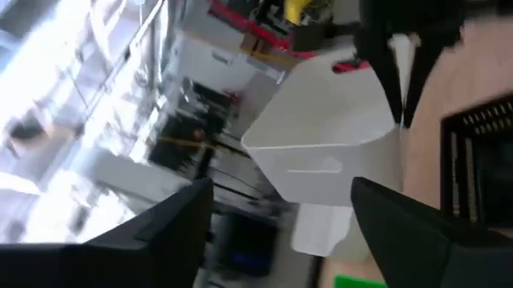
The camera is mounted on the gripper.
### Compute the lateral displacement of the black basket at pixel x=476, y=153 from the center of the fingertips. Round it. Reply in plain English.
It comes to 29 centimeters to the right.

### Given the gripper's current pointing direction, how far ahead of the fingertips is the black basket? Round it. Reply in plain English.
Roughly 23 centimeters.

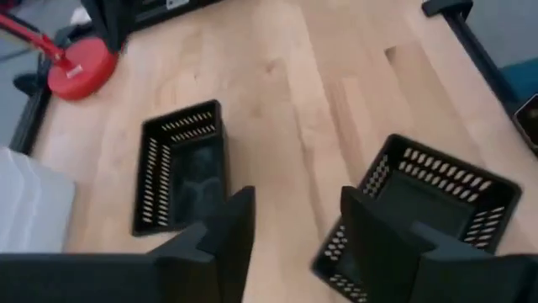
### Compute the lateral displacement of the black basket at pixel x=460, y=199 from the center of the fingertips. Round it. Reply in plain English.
It comes to 18 centimeters to the right.

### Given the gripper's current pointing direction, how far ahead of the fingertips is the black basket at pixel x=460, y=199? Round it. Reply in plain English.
Roughly 15 centimeters.

